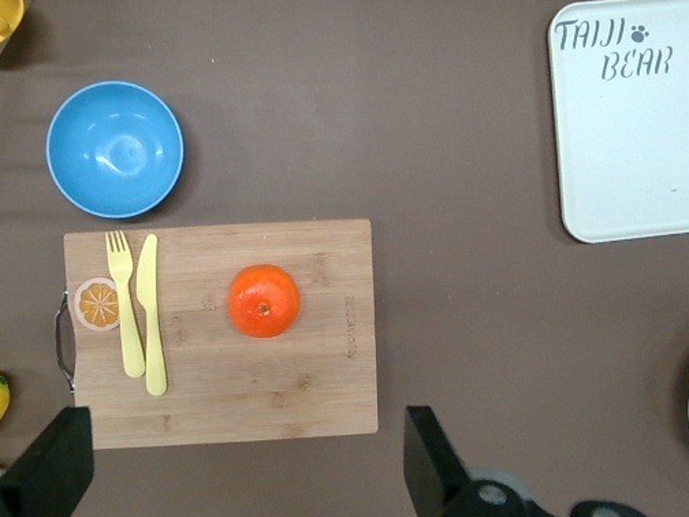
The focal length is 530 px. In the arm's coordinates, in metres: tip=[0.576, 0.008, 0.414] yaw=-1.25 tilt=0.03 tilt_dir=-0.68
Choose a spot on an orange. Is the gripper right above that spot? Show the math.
Orange: at (265, 294)
Spot straight below the gripper: (266, 247)
Gap right in the image ~ 0.000 m
Gap up in the image ~ -0.039 m
Image right, in the arm's axes = (cos(yaw), sin(yaw)) = (cos(-1.25), sin(-1.25)) = (0.315, -0.949)
Image up, in the arm's axes = (-sin(yaw), cos(yaw)) = (0.949, 0.315)
Move = gap right * image right + gap up * image up = 0.000 * (0.315, -0.949) + (-0.039) * (0.949, 0.315) = (-0.037, -0.012) m
New position = tip + move = (0.576, 0.008) + (-0.037, -0.012) = (0.539, -0.004) m
Length of the move = sqrt((-0.037)**2 + (-0.012)**2) = 0.039 m
Lined up (within 0.02 m)? 0.039 >= 0.02, so no
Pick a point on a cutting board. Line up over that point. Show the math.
Cutting board: at (298, 383)
Spot straight below the gripper: (266, 247)
Gap right in the image ~ 0.032 m
Gap up in the image ~ -0.149 m
Image right, in the arm's axes = (cos(yaw), sin(yaw)) = (cos(-1.25), sin(-1.25)) = (0.315, -0.949)
Image up, in the arm's axes = (-sin(yaw), cos(yaw)) = (0.949, 0.315)
Move = gap right * image right + gap up * image up = 0.032 * (0.315, -0.949) + (-0.149) * (0.949, 0.315) = (-0.131, -0.077) m
New position = tip + move = (0.576, 0.008) + (-0.131, -0.077) = (0.445, -0.069) m
Length of the move = sqrt((-0.131)**2 + (-0.077)**2) = 0.152 m
Already lined up (within 0.02 m)? 0.152 >= 0.02, so no
